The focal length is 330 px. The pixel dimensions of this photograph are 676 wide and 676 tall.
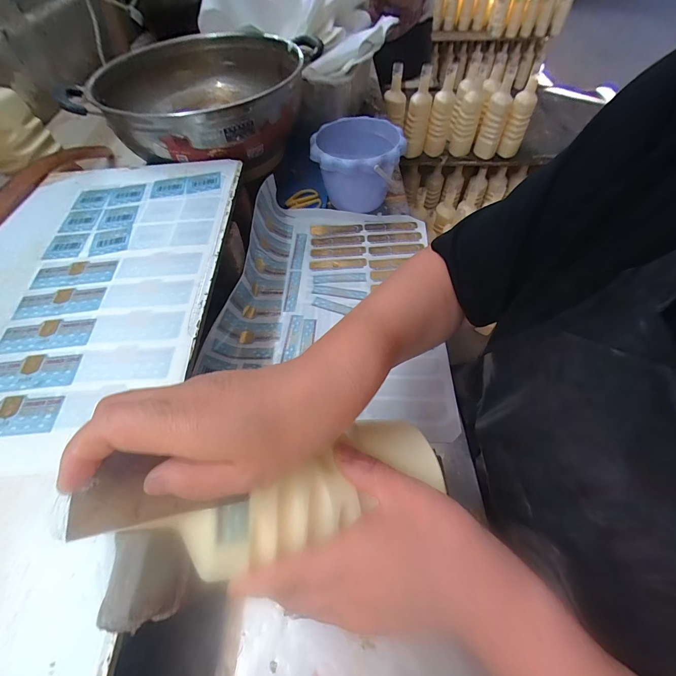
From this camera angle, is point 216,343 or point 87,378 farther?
point 216,343

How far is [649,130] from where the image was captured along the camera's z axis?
183mm

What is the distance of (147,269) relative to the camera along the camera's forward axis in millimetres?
371

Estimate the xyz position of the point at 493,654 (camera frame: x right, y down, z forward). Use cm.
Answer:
(8.9, 18.2, 19.0)

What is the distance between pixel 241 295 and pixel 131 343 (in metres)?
0.175

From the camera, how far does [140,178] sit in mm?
474

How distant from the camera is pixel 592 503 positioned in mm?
210

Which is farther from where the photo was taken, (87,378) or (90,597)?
(87,378)

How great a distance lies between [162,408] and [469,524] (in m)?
0.186

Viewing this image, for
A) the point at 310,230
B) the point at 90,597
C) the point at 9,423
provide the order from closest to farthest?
the point at 90,597, the point at 9,423, the point at 310,230

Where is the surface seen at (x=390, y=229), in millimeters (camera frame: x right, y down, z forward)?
(93, -194, 589)

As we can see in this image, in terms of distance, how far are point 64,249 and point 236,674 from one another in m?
0.480

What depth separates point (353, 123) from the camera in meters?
0.576

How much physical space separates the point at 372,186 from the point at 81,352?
1.522ft

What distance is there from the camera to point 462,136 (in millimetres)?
1240

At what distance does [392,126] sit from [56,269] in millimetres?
526

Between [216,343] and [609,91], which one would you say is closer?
[216,343]

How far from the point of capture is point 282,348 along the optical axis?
454 millimetres

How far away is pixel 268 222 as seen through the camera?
55.1 cm

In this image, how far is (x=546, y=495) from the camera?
236mm

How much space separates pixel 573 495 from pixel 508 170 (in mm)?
1354

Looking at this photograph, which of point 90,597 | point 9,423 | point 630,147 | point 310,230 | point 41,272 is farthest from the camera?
point 310,230

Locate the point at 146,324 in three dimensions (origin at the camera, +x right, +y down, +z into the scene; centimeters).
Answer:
(-19.1, -1.3, 33.1)
